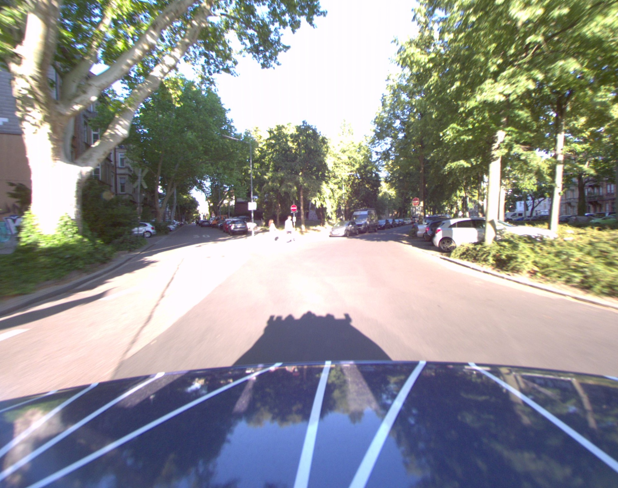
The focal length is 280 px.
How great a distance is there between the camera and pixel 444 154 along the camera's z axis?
9428mm

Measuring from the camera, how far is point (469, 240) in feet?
35.3

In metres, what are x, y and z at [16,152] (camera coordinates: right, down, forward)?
(-22.11, -7.09, 22.50)

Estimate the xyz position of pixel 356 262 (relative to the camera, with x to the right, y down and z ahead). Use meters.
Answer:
(1.72, 0.62, 9.78)

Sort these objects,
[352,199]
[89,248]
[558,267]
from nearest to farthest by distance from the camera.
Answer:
[558,267] < [89,248] < [352,199]

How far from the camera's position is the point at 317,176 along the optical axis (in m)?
31.7

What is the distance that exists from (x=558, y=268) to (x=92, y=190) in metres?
17.5

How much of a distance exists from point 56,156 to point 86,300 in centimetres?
490

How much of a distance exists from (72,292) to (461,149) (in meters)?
11.5

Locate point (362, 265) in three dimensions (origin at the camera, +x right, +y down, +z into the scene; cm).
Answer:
(177, 67, 897)

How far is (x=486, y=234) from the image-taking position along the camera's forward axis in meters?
8.40

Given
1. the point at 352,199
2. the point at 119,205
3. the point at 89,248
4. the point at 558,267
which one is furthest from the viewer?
the point at 352,199

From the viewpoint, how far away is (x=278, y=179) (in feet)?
85.1

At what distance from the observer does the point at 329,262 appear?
1035 cm

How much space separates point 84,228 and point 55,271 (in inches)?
91.0

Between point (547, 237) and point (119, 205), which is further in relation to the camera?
point (119, 205)

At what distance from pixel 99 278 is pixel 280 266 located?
17.4 feet

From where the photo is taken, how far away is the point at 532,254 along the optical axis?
6.75 meters

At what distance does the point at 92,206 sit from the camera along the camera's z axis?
13365mm

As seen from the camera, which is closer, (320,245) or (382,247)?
(382,247)

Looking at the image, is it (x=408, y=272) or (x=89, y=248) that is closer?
(x=408, y=272)

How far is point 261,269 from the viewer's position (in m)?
9.31

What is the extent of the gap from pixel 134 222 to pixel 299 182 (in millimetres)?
15294
